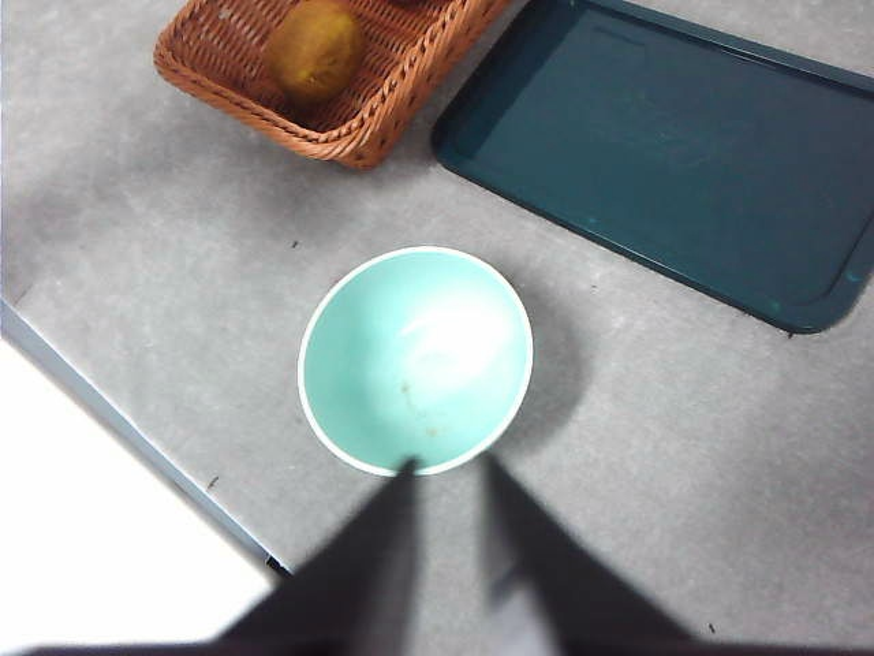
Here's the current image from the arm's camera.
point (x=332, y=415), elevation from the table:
3.8 cm
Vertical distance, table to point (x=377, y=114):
6.1 cm
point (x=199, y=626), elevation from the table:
0.0 cm
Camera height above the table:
33.1 cm
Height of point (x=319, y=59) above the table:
4.8 cm
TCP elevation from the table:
20.8 cm
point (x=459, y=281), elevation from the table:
3.1 cm
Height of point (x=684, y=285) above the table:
0.0 cm
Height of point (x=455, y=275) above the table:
3.7 cm
